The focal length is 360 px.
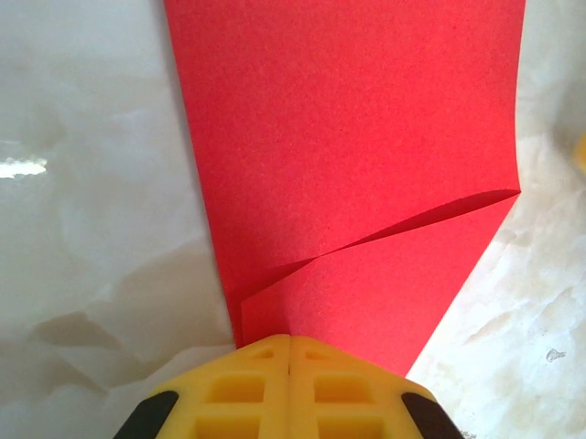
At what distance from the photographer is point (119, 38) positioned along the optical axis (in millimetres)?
64

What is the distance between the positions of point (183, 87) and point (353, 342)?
0.078 meters

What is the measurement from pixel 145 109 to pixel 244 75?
21 mm

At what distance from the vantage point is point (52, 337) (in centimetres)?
7.1

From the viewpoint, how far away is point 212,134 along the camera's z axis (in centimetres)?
7.3

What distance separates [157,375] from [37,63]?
0.219 ft

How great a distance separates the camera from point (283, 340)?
0.282 feet

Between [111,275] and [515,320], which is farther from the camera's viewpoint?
[515,320]

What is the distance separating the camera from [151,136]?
0.229ft

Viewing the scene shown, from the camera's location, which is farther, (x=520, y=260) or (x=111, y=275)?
(x=520, y=260)

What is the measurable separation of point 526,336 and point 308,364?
0.361ft

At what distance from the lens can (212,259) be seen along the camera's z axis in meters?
0.081

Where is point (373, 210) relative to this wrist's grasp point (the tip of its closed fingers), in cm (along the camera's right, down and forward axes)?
(2.2, -3.7, 0.0)

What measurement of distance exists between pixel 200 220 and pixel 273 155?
0.021 meters

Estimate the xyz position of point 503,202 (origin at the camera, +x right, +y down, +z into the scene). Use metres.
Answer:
(0.069, -0.006, 0.114)

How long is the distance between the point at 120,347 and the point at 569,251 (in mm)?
157

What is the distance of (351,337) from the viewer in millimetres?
100

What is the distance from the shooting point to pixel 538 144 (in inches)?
4.54

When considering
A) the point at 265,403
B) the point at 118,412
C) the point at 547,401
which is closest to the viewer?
the point at 265,403

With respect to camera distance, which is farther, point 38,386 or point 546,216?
point 546,216

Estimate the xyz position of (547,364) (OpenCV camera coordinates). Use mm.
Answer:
(109, 60, 150)

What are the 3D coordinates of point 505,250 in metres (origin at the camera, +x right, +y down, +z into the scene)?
(0.074, 0.009, 0.121)

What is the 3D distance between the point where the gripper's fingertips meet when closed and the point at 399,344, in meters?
0.037

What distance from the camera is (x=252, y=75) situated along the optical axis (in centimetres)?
7.3

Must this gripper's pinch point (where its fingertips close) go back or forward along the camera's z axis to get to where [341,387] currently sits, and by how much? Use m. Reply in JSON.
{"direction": "back", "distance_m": 0.022}

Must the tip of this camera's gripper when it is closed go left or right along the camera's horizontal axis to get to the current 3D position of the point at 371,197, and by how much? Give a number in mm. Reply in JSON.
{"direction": "right", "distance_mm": 21}

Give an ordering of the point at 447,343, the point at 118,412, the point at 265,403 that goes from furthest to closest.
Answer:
the point at 447,343, the point at 118,412, the point at 265,403
